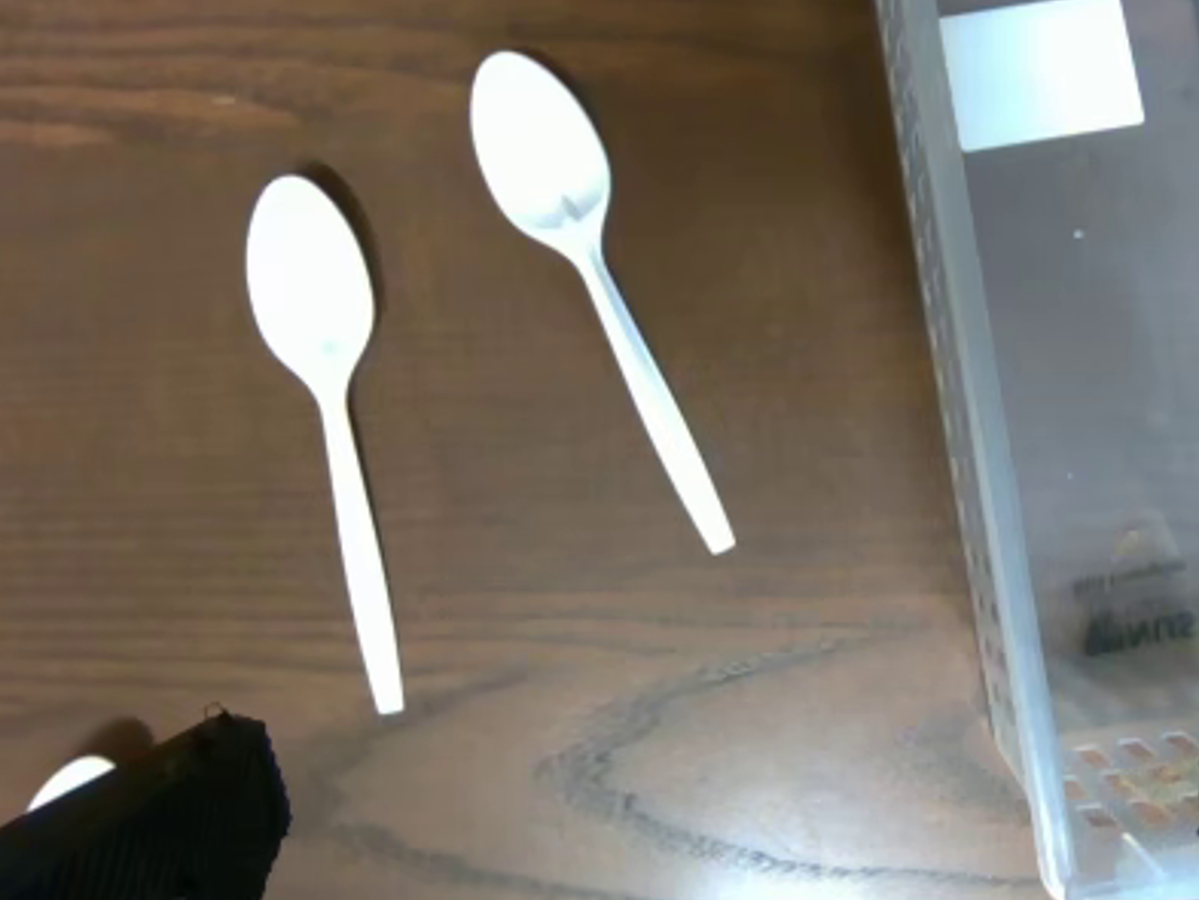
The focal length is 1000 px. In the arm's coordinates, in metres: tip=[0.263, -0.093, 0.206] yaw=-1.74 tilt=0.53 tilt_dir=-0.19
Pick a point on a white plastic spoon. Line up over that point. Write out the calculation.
White plastic spoon: at (312, 300)
Going straight down, the gripper lands at: (715, 580)
Error right in the picture ~ -0.128 m
Error up in the picture ~ 0.086 m
Picture right, in the arm's axes = (cos(yaw), sin(yaw)) = (cos(-1.74), sin(-1.74)) = (-0.168, -0.986)
Picture up, in the arm's axes = (-sin(yaw), cos(yaw)) = (0.986, -0.168)
Move = error right * picture right + error up * picture up = -0.128 * (-0.168, -0.986) + 0.086 * (0.986, -0.168) = (0.106, 0.112) m
New position = tip + move = (0.263, -0.093) + (0.106, 0.112) = (0.369, 0.019) m
Length of the move = sqrt(0.106**2 + 0.112**2) = 0.154 m
Lined up before moving (within 0.02 m)? 0.154 >= 0.02, so no
